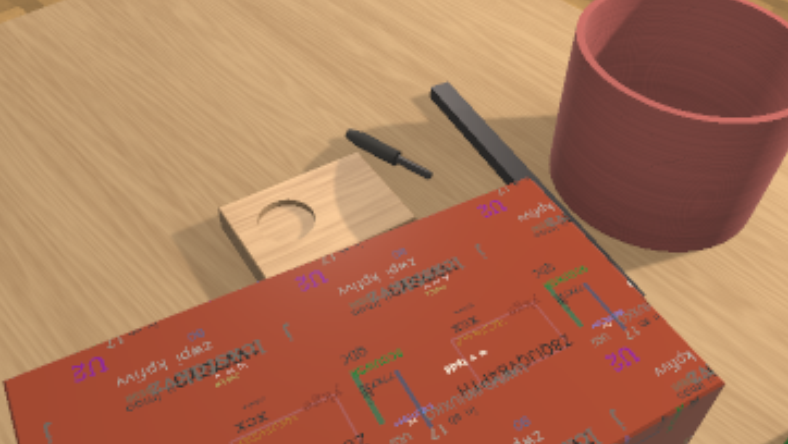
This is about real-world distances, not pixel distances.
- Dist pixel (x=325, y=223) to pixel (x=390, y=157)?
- 5.2 centimeters
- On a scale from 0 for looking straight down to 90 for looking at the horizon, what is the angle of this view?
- 43 deg
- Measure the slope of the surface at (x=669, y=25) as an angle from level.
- 89 deg
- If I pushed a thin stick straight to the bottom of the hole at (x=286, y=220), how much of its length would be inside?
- 0.3 centimeters
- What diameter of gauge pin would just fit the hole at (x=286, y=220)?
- 2.3 centimeters
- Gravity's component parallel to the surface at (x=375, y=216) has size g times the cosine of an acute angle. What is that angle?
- 90 deg
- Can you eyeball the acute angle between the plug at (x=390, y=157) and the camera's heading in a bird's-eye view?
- 56 deg
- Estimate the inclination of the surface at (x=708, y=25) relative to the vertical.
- 0 deg
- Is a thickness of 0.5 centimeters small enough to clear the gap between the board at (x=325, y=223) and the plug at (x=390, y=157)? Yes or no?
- yes
